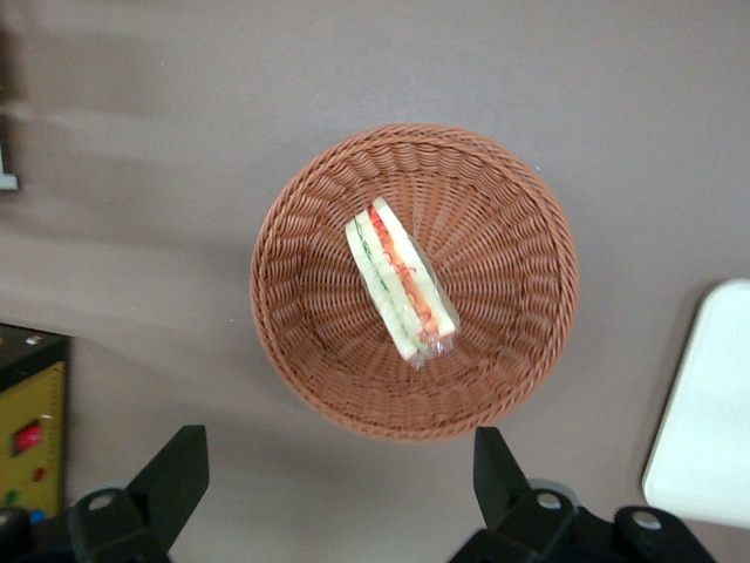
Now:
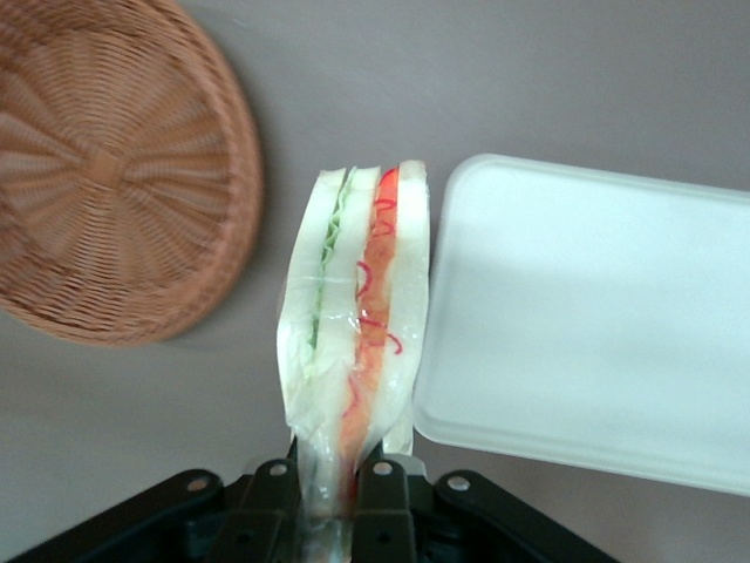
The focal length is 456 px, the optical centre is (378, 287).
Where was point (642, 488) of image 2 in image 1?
out of view
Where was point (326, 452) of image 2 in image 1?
moved
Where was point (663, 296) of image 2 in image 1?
out of view
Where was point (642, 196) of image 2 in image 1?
out of view
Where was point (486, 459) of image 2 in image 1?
[701, 523]
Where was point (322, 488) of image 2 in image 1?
moved
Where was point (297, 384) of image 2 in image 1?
moved
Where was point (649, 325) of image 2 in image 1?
out of view
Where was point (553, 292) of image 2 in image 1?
out of view
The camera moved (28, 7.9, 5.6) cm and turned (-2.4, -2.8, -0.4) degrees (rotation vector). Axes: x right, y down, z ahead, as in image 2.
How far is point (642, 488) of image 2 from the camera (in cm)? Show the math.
In image 1: out of view, so can't triangulate
Depth by eye: about 44.0 cm
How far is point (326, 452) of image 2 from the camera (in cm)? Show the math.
In image 1: it moved, so can't triangulate
Depth by eye: about 12.3 cm
